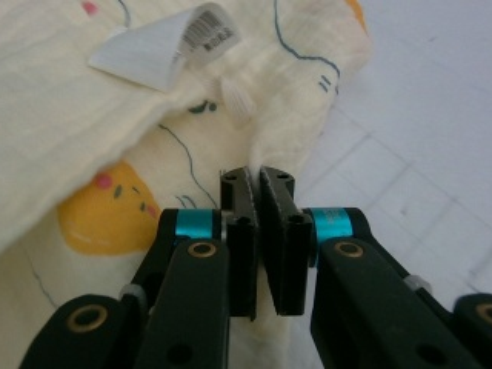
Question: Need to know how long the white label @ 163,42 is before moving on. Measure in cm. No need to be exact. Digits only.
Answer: 5

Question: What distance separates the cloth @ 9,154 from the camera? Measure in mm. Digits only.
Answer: 112

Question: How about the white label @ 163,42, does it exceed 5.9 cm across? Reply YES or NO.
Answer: NO

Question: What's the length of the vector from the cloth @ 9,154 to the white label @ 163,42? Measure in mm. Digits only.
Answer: 68

